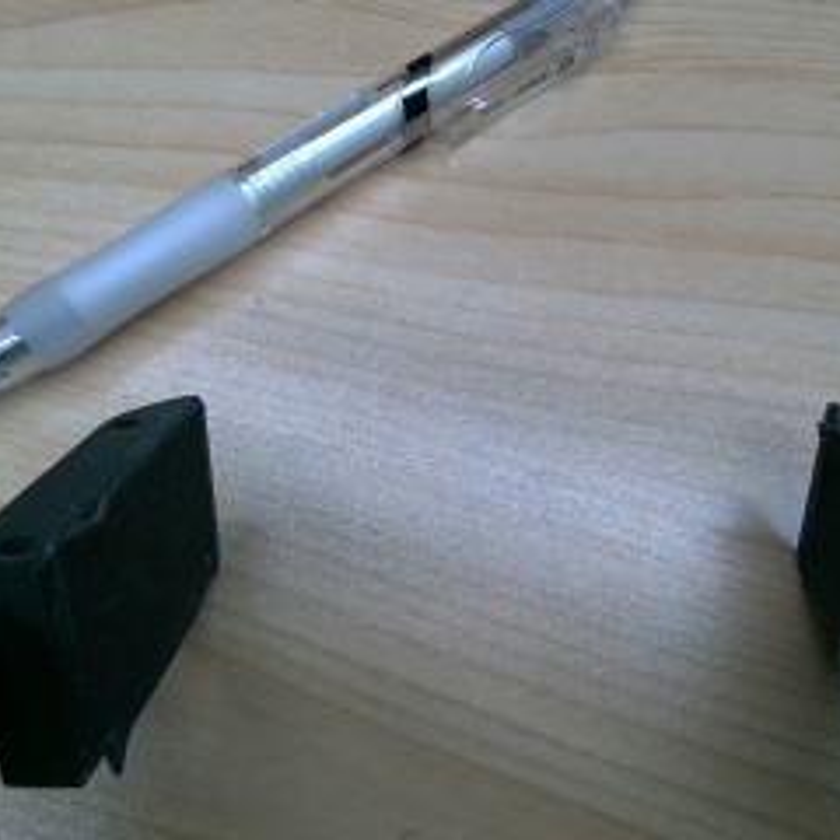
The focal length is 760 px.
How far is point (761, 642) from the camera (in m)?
0.097
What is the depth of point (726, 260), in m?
0.125
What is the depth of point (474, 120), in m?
0.138
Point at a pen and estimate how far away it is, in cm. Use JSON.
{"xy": [505, 61], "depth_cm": 13.7}
